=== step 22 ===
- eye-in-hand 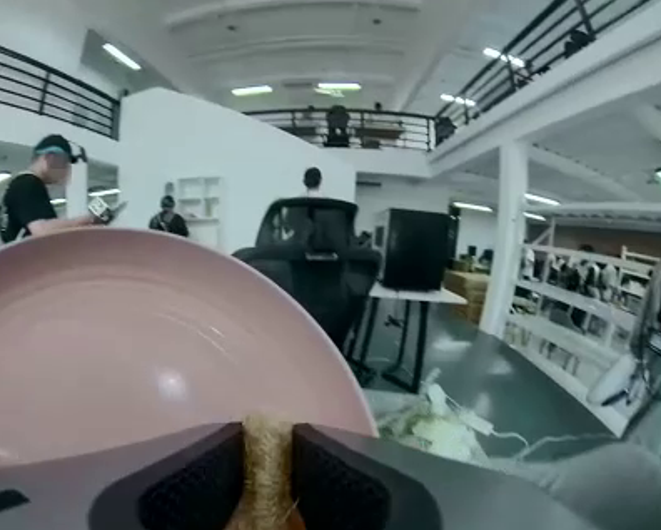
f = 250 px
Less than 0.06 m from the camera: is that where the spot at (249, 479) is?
nope

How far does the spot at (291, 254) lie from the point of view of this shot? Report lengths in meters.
about 0.70 m

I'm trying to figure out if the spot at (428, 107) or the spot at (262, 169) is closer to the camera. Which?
the spot at (262, 169)

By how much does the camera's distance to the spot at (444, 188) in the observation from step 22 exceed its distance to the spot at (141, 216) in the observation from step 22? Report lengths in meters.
about 2.35 m

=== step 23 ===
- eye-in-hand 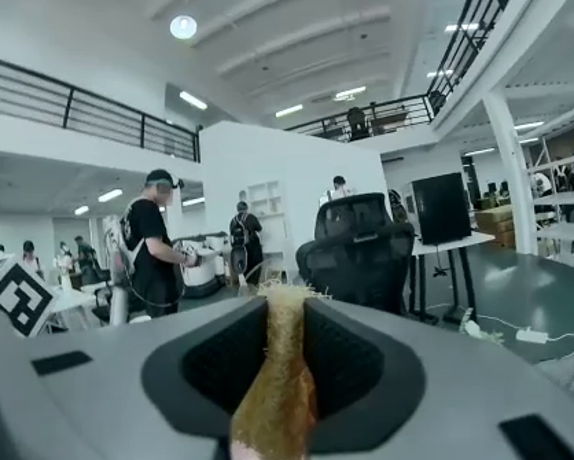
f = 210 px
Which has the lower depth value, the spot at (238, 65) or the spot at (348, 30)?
the spot at (348, 30)

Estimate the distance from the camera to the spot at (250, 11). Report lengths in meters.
about 3.16 m

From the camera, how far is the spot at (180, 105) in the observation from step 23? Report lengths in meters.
about 4.46 m

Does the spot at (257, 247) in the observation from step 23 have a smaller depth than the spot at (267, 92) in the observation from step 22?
yep

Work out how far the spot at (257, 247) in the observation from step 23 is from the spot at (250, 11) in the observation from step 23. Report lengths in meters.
about 5.34 m

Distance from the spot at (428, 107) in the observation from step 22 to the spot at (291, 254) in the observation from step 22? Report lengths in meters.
about 6.19 m

